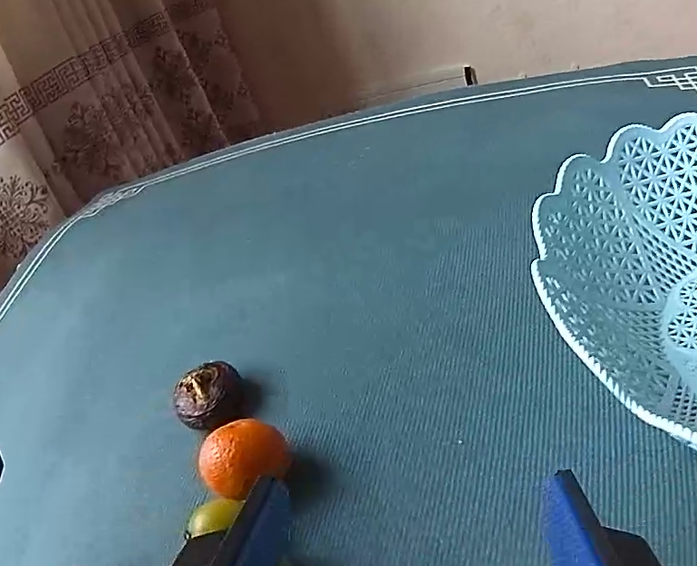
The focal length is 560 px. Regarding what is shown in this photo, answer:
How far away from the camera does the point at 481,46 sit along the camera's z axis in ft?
4.304

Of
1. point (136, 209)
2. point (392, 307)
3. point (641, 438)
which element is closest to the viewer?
point (641, 438)

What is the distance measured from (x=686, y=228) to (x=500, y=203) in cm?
12.5

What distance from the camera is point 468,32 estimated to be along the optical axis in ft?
4.253

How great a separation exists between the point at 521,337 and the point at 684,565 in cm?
13.1

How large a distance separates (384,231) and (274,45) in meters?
1.231

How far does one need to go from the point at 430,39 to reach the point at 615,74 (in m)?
0.975

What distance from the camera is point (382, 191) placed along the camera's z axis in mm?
406

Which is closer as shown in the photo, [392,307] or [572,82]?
[392,307]

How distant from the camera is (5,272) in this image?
730mm

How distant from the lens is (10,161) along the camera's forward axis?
26.21 inches

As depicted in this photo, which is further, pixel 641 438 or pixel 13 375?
pixel 13 375

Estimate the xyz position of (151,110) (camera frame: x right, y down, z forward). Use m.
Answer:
(-0.397, -0.348, 1.033)

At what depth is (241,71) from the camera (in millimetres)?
1465

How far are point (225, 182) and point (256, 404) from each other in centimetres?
31.1

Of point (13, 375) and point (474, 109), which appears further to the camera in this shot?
point (474, 109)

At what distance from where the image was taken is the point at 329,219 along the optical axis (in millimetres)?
400

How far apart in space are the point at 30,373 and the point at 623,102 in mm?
527

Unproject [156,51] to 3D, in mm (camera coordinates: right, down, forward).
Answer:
(-412, -490, 1058)

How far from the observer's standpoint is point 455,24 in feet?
4.228

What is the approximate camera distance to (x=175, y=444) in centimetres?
27.9

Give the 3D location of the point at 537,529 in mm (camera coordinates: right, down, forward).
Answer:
(67, 88, 178)

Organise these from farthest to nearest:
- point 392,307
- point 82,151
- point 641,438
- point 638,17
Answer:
point 638,17, point 82,151, point 392,307, point 641,438
